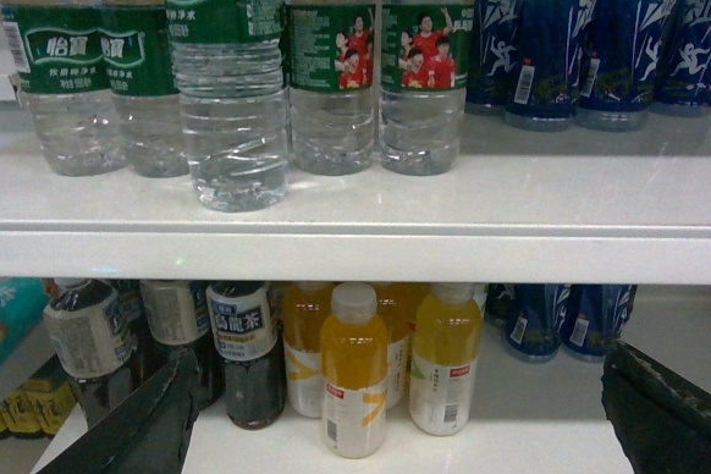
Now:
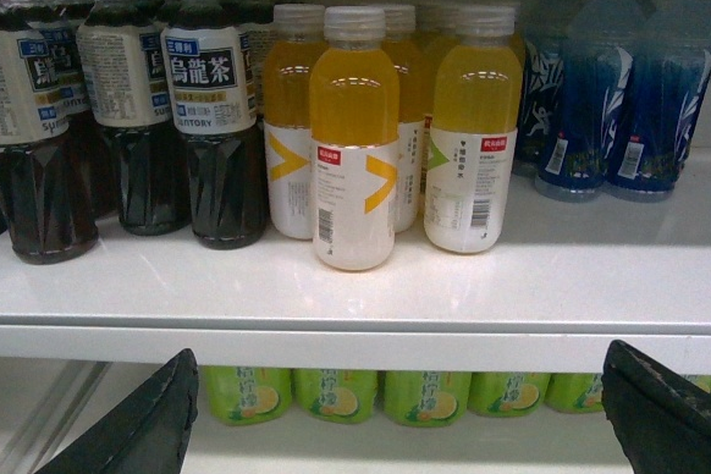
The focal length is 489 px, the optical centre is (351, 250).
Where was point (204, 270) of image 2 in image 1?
[239, 456]
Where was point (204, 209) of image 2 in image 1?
[237, 403]
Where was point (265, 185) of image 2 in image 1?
[284, 381]
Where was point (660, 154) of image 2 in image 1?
[602, 328]
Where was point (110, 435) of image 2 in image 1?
on the gripper
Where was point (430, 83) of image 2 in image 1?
[412, 316]
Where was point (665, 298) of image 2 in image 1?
out of view
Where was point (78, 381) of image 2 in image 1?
out of view
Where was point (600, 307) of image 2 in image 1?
out of view
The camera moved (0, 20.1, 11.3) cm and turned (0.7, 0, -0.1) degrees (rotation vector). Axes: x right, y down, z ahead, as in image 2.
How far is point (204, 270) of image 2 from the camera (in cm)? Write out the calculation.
In image 1: (239, 456)
Lens distortion: small
Without the rotation = (239, 456) rotated by (-0.7, 0, 0.1) degrees = (238, 463)
Parallax in y = 463 - 270 = 193 px
Pixels from centre = 463 - 250 = 213 px
Depth = (focal length · move down - pixels from centre · move ahead) / parallax = (489 · 20.1 - 213 · 11.3) / 193 = (9828.9 - 2406.9) / 193 = 7422 / 193 = 38.5 cm
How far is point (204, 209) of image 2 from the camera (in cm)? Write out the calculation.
In image 1: (237, 403)
Lens distortion: small
Without the rotation = (237, 403) rotated by (-0.7, 0, 0.1) degrees = (236, 409)
Parallax in y = 409 - 209 = 200 px
Pixels from centre = 409 - 250 = 159 px
Depth = (focal length · move down - pixels from centre · move ahead) / parallax = (489 · 20.1 - 159 · 11.3) / 200 = (9828.9 - 1796.7) / 200 = 8032.2 / 200 = 40.2 cm
